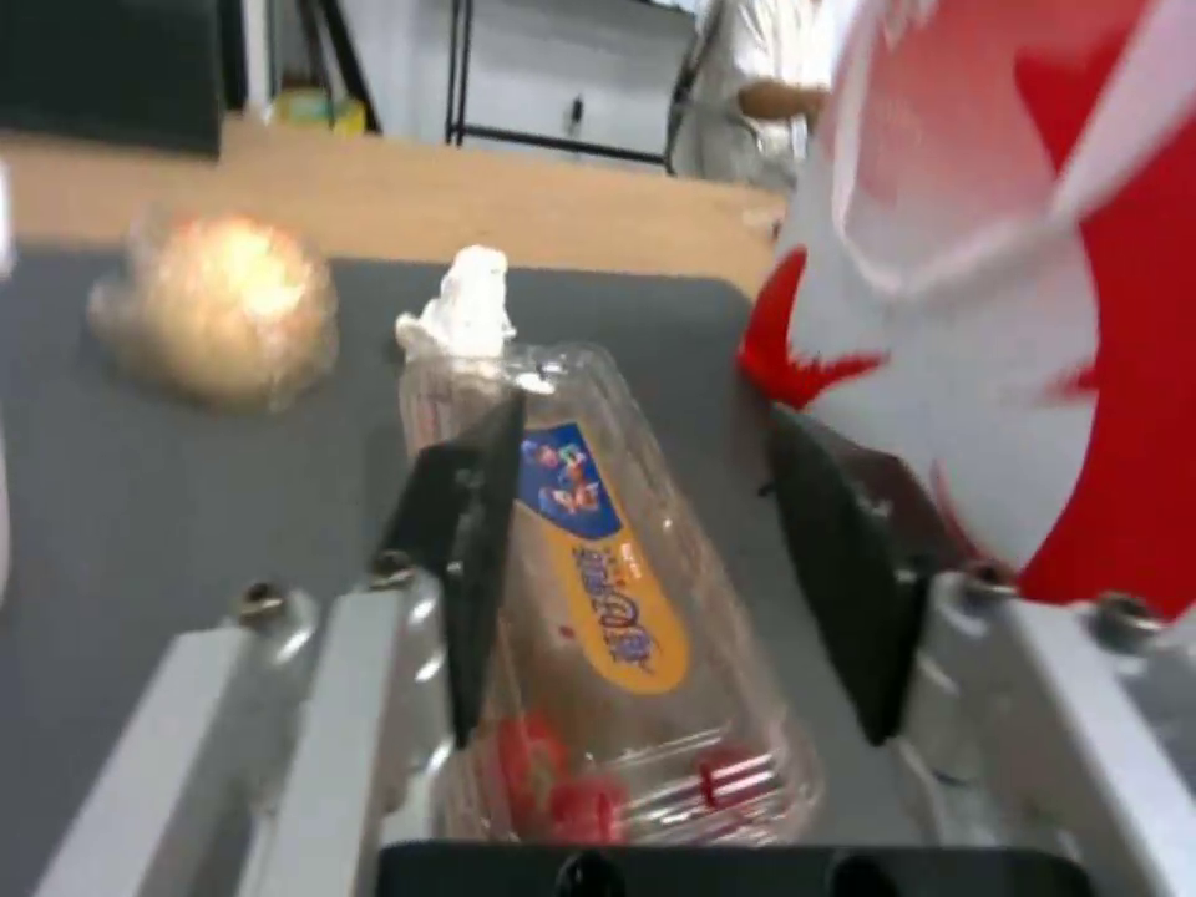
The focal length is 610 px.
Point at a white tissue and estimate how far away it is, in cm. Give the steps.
Location: (462, 322)
Opposite edges: (455, 258), (455, 355)
Apparent size = 355 - 258 = 97 px
True size ~ 4.9 cm
Depth = focal length * true size / apparent size = 610 * 4.9 / 97 = 30.8 cm
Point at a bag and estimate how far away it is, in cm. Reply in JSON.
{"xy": [978, 307], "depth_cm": 25.9}
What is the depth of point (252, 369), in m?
0.265
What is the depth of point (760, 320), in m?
0.415
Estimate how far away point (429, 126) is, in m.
2.830
